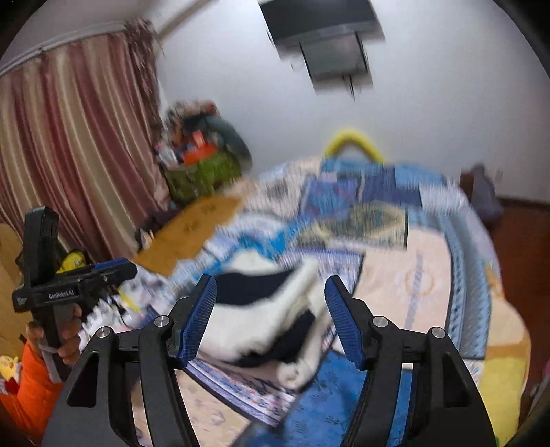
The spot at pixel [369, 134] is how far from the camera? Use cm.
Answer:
126.5 centimetres.
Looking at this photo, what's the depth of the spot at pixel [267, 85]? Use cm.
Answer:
135.8 centimetres.
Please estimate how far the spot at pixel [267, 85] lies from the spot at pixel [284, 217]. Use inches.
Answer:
48.6 inches.
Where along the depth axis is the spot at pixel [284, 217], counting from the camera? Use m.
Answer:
0.720 metres.
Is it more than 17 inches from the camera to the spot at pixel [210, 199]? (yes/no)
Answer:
Yes.
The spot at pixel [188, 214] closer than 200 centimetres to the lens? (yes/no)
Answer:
Yes.
